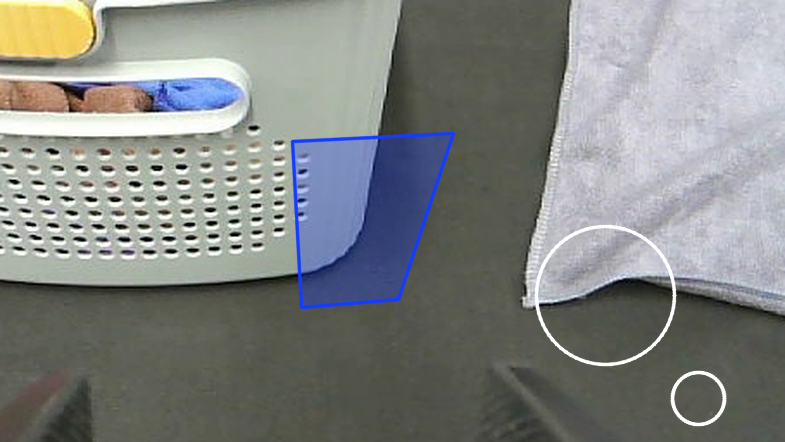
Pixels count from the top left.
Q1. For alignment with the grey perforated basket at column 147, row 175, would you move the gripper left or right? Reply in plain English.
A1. The grey perforated basket at column 147, row 175 is positioned to the gripper's left.

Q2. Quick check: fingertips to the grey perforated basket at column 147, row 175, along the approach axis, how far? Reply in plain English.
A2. The along-axis distance from the fingertips to the grey perforated basket at column 147, row 175 works out to 23.2 centimeters.

